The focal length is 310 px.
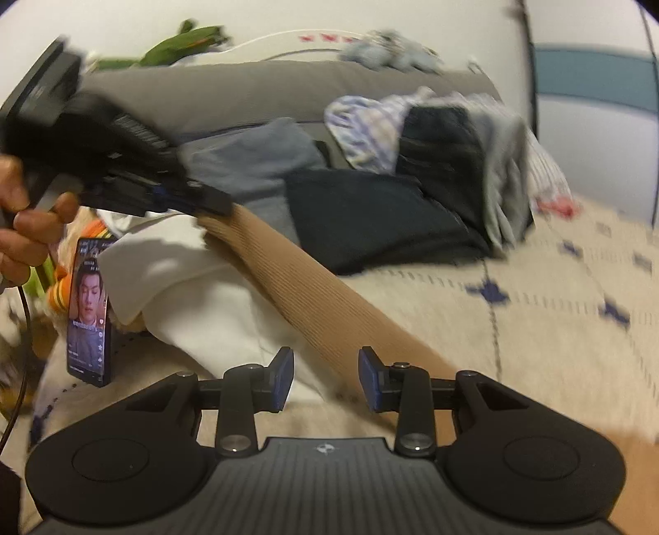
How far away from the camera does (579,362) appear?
0.224 metres

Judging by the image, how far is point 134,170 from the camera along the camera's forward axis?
0.517 ft

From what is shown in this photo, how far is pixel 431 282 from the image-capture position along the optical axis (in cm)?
39.2

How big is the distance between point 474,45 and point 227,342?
1.515 meters

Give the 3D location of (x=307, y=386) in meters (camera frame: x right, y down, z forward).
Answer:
(-0.013, 0.086, 0.235)

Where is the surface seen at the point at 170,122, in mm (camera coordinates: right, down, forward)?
(-309, -315, 500)

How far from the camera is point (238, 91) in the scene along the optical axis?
1.796ft

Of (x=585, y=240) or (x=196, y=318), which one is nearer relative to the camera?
(x=196, y=318)

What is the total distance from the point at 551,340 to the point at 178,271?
375mm

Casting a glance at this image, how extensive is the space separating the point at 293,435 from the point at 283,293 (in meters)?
0.107

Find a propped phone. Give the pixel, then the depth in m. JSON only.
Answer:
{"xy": [89, 313], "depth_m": 0.257}

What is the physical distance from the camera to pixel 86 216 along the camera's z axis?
0.969ft

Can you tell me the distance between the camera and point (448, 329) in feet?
0.991

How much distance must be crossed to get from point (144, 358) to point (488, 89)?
4.156ft

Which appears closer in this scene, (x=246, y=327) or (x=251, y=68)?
(x=246, y=327)

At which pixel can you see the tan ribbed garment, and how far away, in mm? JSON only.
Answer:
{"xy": [297, 288], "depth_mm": 201}

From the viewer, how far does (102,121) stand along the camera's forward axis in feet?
0.359

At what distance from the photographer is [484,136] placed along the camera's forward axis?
0.409 meters

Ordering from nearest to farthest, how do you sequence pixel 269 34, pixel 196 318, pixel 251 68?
pixel 196 318 → pixel 251 68 → pixel 269 34
